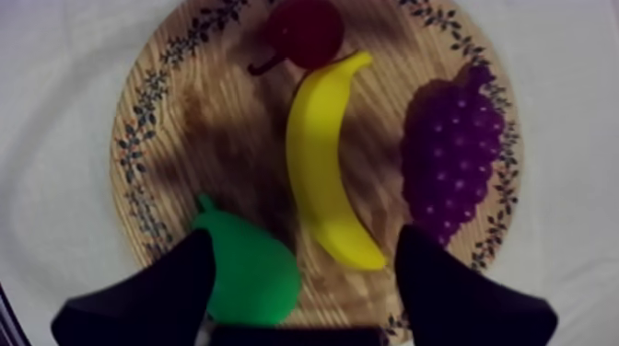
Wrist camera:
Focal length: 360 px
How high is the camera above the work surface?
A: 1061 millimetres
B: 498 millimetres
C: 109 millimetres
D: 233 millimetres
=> D: 233 millimetres
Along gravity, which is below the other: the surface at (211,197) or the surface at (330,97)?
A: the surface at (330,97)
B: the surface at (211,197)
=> B: the surface at (211,197)
